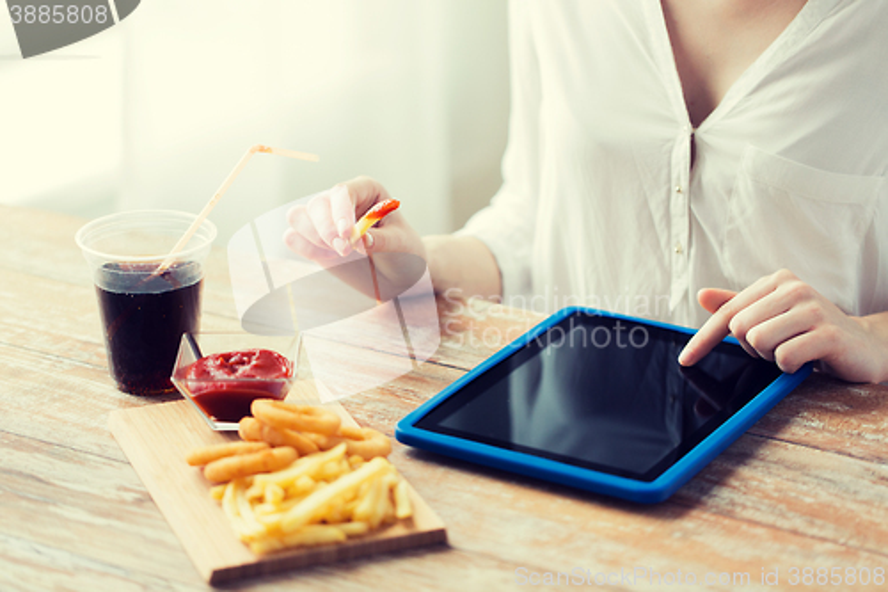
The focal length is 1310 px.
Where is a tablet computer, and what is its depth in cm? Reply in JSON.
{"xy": [601, 404], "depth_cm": 83.7}
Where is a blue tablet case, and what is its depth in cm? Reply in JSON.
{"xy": [576, 472], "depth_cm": 76.2}
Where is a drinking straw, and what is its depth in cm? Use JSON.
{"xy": [221, 192], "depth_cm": 85.2}
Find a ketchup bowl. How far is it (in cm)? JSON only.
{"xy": [233, 374], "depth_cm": 83.1}
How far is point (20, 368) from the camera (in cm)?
92.3
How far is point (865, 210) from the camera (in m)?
1.077
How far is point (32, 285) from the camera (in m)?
1.070
